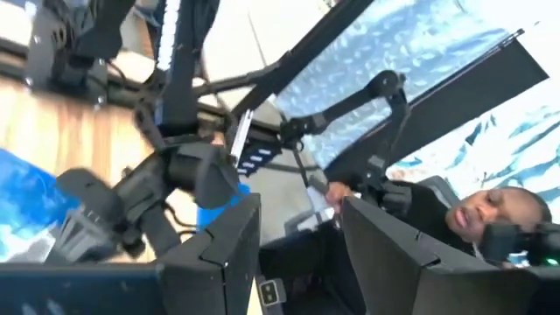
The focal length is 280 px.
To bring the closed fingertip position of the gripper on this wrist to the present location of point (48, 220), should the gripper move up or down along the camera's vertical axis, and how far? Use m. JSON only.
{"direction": "down", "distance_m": 0.068}

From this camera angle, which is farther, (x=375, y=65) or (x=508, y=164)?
(x=375, y=65)

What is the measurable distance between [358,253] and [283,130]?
34.08 inches

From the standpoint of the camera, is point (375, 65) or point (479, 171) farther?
point (375, 65)

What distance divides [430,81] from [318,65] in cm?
98.4

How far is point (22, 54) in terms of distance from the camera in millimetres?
498

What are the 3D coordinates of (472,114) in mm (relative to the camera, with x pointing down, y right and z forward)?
(-340, 1395, 2055)

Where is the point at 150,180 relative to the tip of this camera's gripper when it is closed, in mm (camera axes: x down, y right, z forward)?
(5, -169, 229)

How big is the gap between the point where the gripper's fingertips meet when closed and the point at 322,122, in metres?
0.71

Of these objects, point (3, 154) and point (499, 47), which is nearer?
point (3, 154)

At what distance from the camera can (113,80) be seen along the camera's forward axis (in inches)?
23.53

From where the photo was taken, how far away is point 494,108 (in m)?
1.97

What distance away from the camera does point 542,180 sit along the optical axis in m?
1.71

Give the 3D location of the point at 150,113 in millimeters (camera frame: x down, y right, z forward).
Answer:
(-58, -161, 343)

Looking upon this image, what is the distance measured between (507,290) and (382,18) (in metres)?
2.69

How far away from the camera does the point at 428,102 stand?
2275mm

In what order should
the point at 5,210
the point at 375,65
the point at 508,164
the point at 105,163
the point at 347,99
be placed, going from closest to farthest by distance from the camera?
the point at 5,210
the point at 105,163
the point at 347,99
the point at 508,164
the point at 375,65

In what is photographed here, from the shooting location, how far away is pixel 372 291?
8.3 cm

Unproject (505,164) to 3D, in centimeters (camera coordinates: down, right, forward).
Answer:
(2.9, 147.6, 185.6)

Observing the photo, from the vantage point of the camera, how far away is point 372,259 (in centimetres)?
8.2

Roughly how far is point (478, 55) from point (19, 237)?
2647mm

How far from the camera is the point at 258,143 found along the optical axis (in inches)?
34.82

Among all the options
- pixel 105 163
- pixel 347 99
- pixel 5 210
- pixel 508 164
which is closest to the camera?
pixel 5 210

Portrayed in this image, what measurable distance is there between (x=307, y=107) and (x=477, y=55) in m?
1.45

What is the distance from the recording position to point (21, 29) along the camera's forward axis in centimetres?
52.5

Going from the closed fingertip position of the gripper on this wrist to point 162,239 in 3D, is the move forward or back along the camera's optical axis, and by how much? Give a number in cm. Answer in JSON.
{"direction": "forward", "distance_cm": 22.3}

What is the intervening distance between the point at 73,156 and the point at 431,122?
92.24 inches
